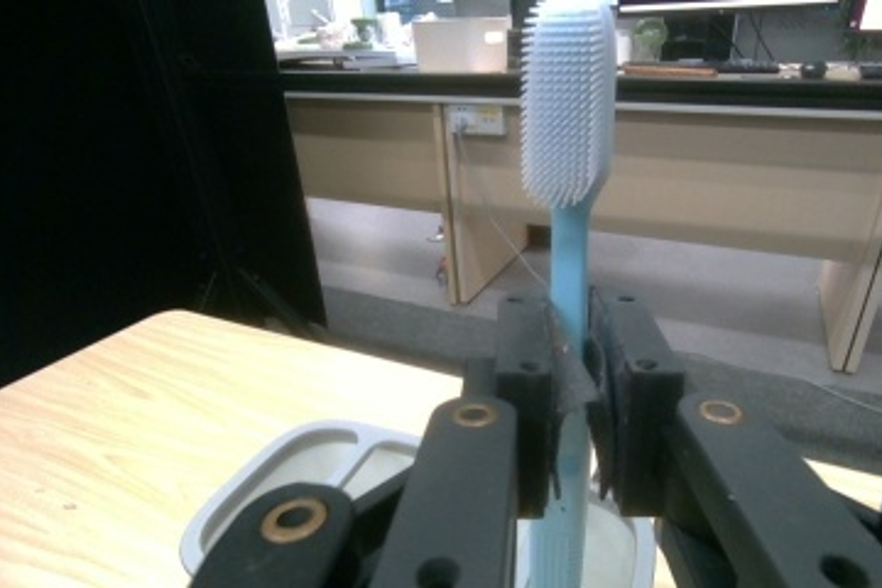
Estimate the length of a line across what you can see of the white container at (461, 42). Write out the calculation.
Physical size ≈ 26.1 cm
Edge pixels: (415, 45), (505, 45)
Apparent size = 505 − 415 = 90 px
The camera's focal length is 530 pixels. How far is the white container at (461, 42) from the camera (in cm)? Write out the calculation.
Depth = focal length × physical size ÷ apparent size = 530 × 26.1 ÷ 90 = 153.7 cm
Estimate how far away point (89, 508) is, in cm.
32.6
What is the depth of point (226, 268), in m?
1.382
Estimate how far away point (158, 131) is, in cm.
124.5
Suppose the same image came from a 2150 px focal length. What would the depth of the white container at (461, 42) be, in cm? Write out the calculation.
Depth = focal length × physical size ÷ apparent size = 2150 × 26.1 ÷ 90 = 623.5 cm
